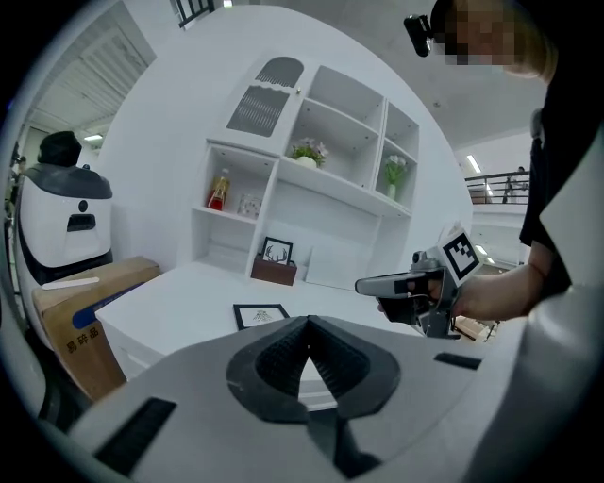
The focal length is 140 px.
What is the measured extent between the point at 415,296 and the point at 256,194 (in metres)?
0.745

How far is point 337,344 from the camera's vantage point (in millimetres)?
72

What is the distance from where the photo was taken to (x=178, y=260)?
0.451m

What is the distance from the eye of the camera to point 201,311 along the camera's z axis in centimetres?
29.7

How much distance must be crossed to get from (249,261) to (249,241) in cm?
24.8

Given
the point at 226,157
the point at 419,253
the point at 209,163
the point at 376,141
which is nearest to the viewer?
the point at 419,253

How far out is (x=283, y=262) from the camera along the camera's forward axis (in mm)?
726

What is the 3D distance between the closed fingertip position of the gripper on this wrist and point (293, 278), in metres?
0.559

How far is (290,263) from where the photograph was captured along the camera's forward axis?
2.428ft

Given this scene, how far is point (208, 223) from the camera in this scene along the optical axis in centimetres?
61.1

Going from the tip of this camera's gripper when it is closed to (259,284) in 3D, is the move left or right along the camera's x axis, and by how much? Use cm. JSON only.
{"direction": "left", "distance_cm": 19.8}

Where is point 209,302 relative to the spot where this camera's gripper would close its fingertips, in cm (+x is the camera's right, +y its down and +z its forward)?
(-27.6, 11.6, 23.7)

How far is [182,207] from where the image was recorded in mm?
430

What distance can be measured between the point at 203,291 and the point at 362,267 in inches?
33.44

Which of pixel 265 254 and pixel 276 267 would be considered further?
pixel 265 254

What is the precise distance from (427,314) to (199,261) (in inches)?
30.59

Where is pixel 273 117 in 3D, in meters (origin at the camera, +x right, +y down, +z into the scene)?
(-0.119, -0.489, 0.440)

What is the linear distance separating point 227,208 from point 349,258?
29.45 inches

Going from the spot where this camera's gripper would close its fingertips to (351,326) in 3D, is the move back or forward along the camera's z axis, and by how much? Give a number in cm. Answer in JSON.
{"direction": "back", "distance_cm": 2.6}

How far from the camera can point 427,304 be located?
0.164 metres

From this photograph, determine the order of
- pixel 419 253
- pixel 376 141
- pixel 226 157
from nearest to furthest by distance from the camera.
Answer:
pixel 419 253, pixel 226 157, pixel 376 141

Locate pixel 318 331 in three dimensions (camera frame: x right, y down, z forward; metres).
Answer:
(0.010, 0.062, 0.090)

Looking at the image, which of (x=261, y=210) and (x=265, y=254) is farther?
(x=265, y=254)

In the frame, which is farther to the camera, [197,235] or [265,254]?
[265,254]

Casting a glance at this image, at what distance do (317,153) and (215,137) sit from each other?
0.434m

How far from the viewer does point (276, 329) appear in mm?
83

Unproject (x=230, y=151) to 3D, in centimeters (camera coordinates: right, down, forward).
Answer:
(-27.8, -34.9, 45.1)
